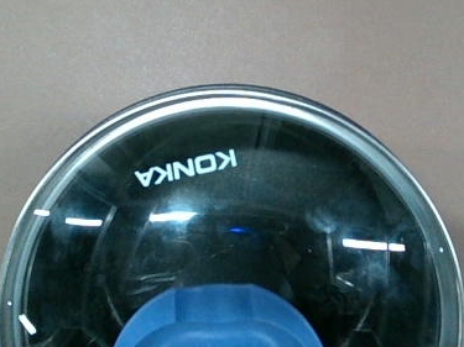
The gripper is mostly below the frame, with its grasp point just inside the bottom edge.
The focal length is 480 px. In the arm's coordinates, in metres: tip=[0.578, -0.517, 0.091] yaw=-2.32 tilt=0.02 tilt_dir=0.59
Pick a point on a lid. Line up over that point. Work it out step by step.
Lid: at (245, 185)
Where the gripper would land: (217, 341)
Offset right in the image: about 0.010 m
Offset up in the image: about 0.053 m
Image right, in the arm's axes = (cos(yaw), sin(yaw)) = (cos(-2.32), sin(-2.32)) = (-0.681, -0.732)
Image up, in the arm's axes = (-sin(yaw), cos(yaw)) = (0.732, -0.681)
Move = offset right * image right + offset up * image up = 0.010 * (-0.681, -0.732) + 0.053 * (0.732, -0.681) = (0.032, -0.043) m
Goal = tip + move = (0.578, -0.517) + (0.032, -0.043) = (0.610, -0.560) m
Length of the move = sqrt(0.032^2 + (-0.043)^2) = 0.054 m
Lined up before the move (within 0.02 m)? 0.054 >= 0.02, so no
